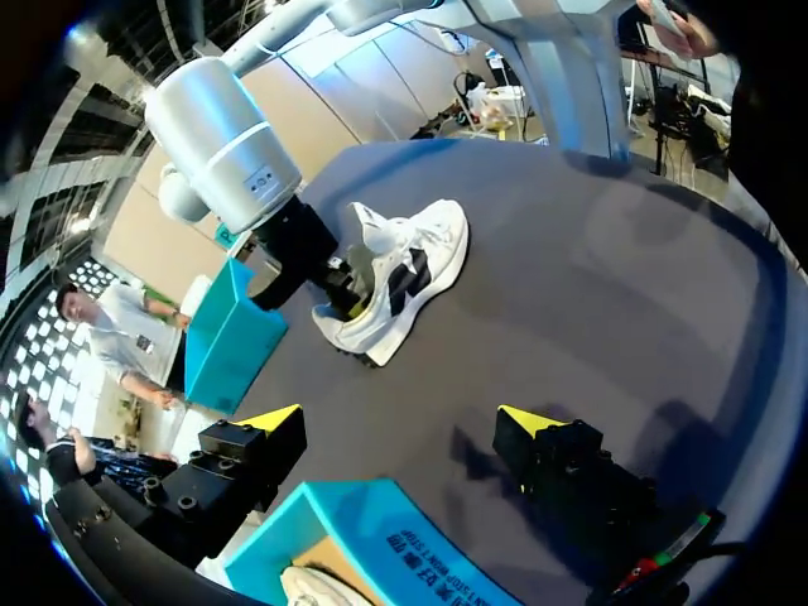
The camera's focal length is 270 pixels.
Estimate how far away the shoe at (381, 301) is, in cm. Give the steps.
Actual size ~ 21.2 cm
Edges: (362, 355), (414, 214)
Size in pixels = sqrt((414 - 362)**2 + (355 - 214)**2) = 150 px
Depth = focal length * actual size / size in pixels = 270 * 21.2 / 150 = 38.2 cm
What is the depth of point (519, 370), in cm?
28.4
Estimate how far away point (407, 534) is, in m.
0.199
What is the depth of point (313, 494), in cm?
18.5
